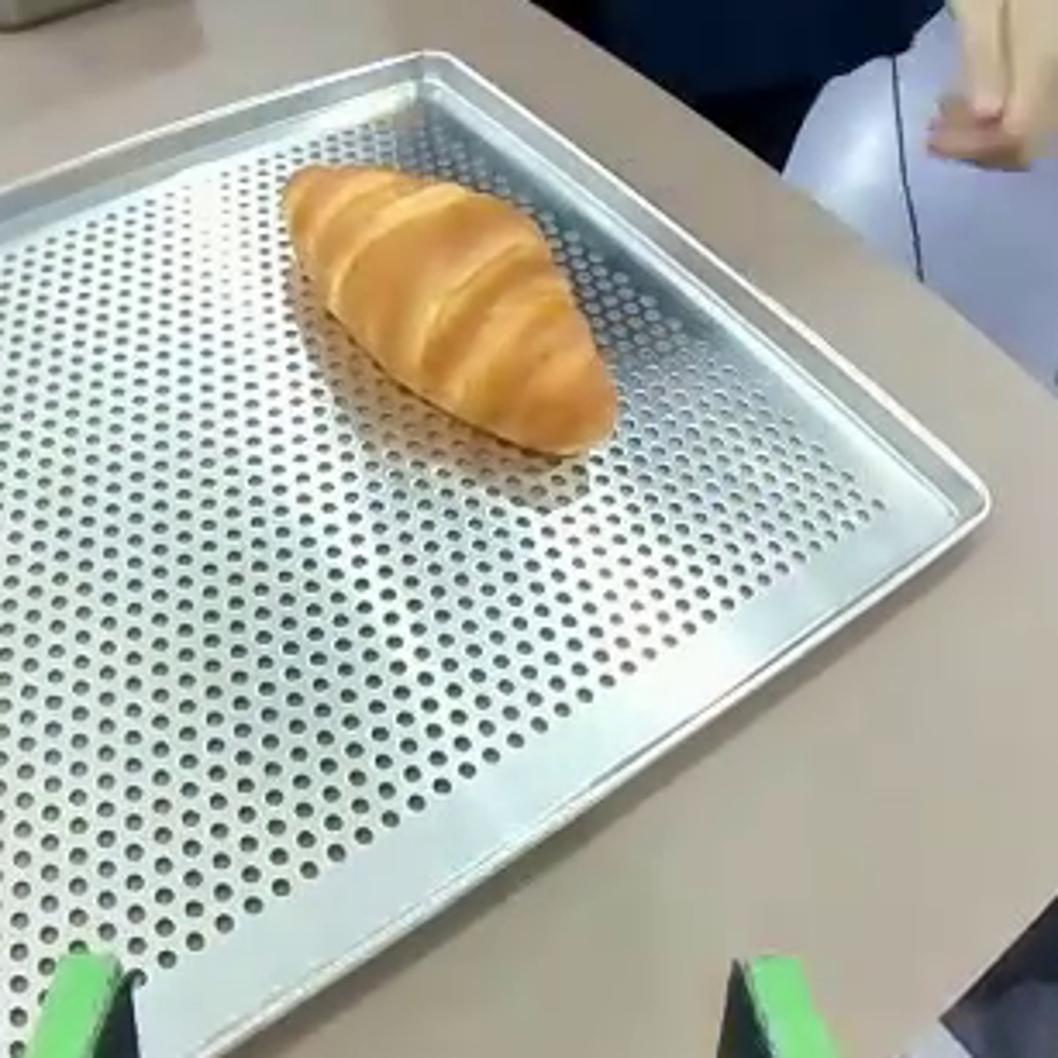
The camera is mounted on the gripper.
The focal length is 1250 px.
will need to grip the bread at (442, 280), how wide is it roughly 2.6 inches
So how far away from us is the perforated tray at (15, 601) in this picture? roughly 13.1 inches
Give the 3D distance separating the bread at (442, 280) and the perforated tray at (15, 601). roughly 6.1 inches
